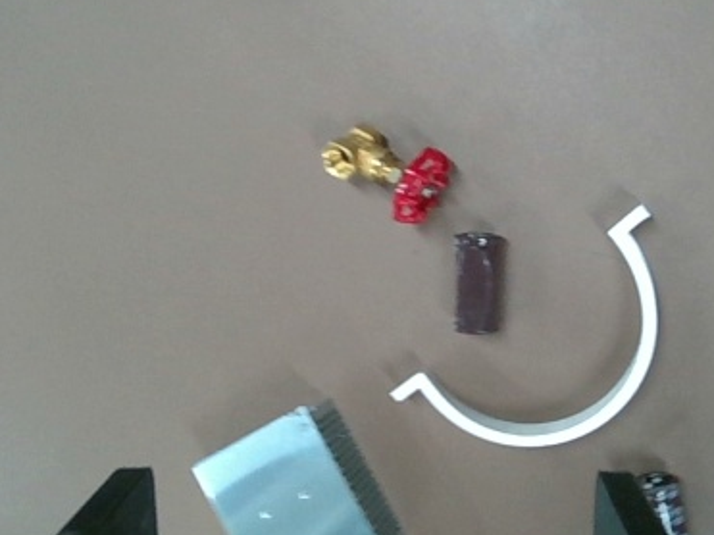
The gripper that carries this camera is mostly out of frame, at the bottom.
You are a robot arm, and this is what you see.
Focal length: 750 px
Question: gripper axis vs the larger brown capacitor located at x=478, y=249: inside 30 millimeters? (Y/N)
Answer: N

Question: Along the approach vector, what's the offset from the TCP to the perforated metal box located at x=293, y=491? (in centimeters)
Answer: Approx. 31.4 centimeters

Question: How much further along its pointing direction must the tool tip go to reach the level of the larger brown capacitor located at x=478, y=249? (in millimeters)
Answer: Approx. 300 millimeters

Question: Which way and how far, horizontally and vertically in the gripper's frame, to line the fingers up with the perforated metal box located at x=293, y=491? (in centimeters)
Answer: Left: 7.5 centimeters, down: 13.8 centimeters

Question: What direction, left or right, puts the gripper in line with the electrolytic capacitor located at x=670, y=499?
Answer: Right

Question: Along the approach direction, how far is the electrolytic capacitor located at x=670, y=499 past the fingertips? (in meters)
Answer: Approx. 0.265 meters

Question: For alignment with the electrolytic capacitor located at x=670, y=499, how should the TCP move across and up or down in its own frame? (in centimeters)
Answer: Right: 15.7 centimeters, down: 12.1 centimeters

